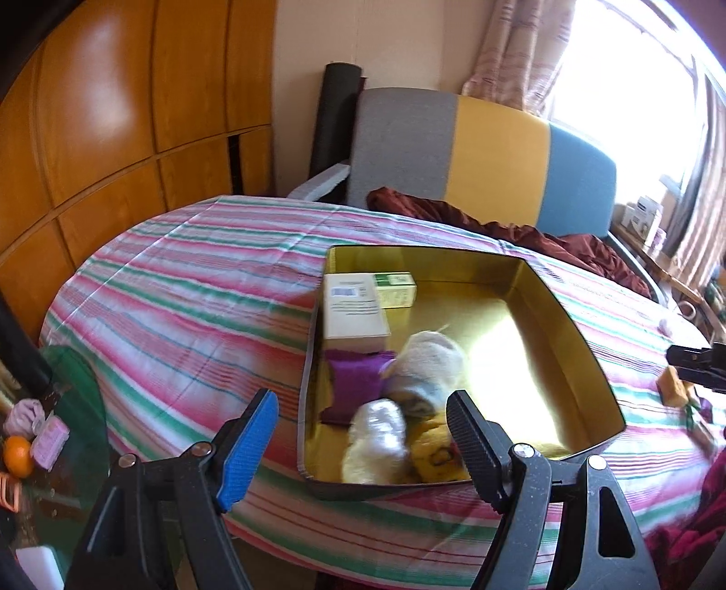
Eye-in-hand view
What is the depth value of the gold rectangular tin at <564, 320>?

25.8 cm

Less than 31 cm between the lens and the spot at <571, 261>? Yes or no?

no

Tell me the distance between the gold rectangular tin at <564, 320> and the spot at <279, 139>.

145.8 cm

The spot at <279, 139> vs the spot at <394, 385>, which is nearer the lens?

the spot at <394, 385>

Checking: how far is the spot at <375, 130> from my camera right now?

87.8 cm

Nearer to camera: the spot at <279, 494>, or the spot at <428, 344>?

the spot at <279, 494>

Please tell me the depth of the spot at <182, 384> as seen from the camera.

22.6 cm

